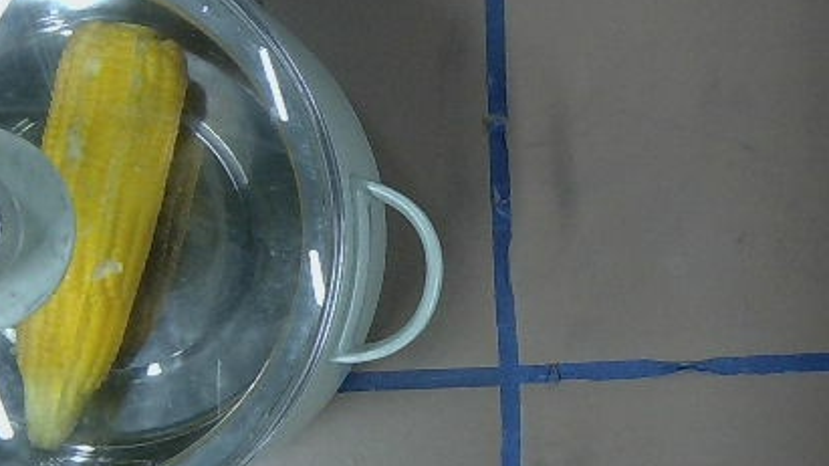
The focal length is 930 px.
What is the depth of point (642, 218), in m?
0.484
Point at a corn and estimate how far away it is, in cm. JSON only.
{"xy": [99, 243], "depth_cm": 38.5}
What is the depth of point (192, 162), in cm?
43.0
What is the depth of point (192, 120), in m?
0.424
